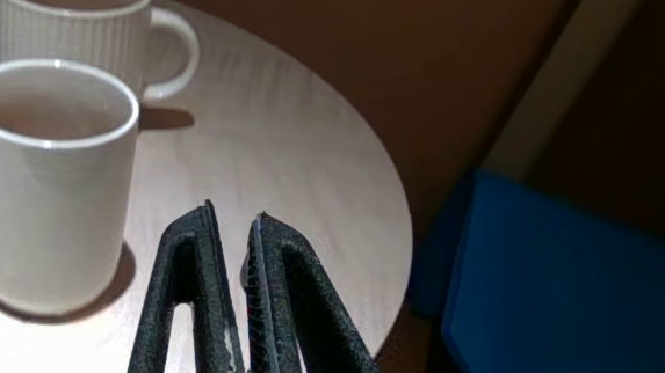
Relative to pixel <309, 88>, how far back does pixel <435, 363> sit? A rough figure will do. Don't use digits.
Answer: Two hundred twenty-one millimetres.
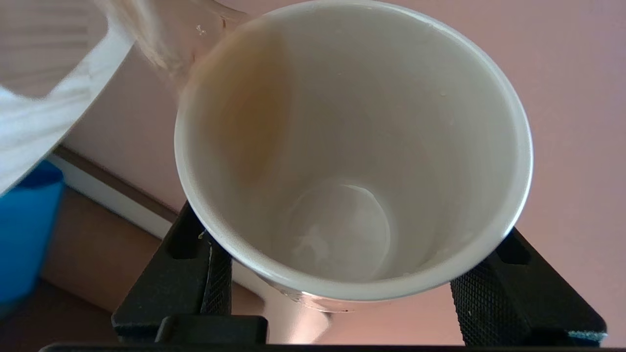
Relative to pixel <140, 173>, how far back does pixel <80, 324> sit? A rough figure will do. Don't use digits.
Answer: Two hundred one millimetres.
